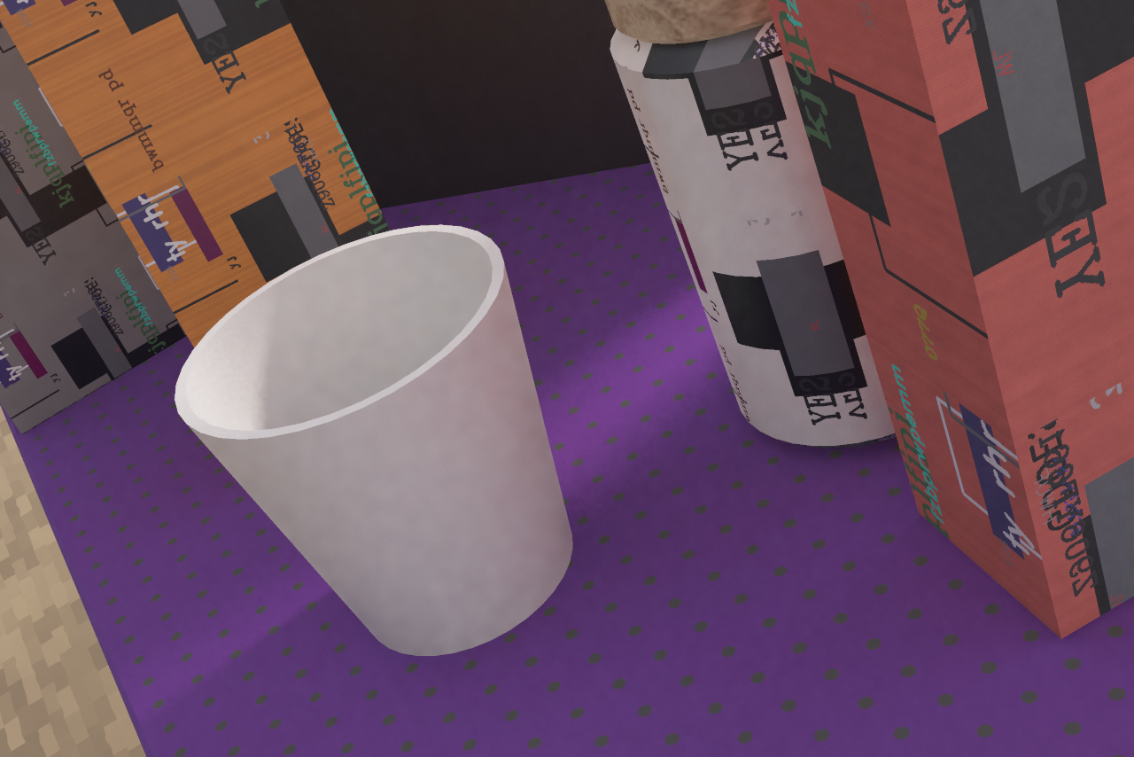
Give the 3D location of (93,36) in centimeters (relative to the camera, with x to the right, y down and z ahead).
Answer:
(-12.8, -9.2, 40.4)

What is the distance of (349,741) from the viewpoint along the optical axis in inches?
14.57

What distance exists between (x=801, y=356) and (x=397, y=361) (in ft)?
0.367

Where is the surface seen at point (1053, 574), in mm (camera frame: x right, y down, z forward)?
(100, 40, 308)

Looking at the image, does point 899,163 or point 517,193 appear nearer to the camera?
point 899,163

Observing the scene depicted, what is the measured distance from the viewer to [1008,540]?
31.7 cm

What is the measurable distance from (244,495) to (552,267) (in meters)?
0.136

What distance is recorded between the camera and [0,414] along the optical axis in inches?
83.58

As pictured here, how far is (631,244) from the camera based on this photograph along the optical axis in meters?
0.527

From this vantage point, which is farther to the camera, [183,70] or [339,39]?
[339,39]

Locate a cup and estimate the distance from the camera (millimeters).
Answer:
(406,462), 340 millimeters

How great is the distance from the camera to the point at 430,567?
36.1 centimetres

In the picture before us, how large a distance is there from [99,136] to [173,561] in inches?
5.26

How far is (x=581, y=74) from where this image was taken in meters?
0.559

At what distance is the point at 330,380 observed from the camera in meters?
0.408

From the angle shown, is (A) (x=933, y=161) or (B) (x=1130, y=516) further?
(B) (x=1130, y=516)

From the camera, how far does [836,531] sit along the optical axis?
37.0 cm

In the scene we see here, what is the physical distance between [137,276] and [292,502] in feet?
0.850
